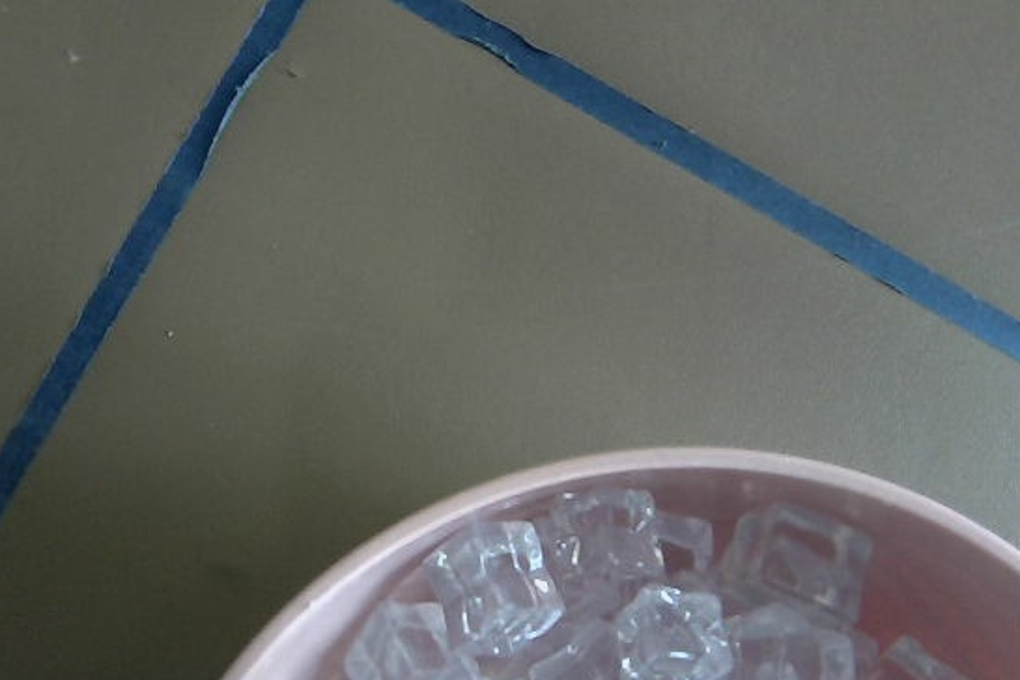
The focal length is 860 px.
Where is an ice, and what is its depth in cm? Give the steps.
Position in the image: (501, 598)
Edge pixels: (443, 607), (544, 569)
Size in the image = √((544 − 443)² + (607 − 569)²) = 108 px
Actual size ≈ 2.5 cm
Distance = focal length × actual size ÷ size in the image = 860 × 2.5 ÷ 108 = 19.9 cm
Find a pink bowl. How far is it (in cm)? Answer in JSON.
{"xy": [949, 585], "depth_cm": 17.4}
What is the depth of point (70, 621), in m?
0.252
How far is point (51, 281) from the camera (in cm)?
25.3
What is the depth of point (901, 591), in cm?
18.7
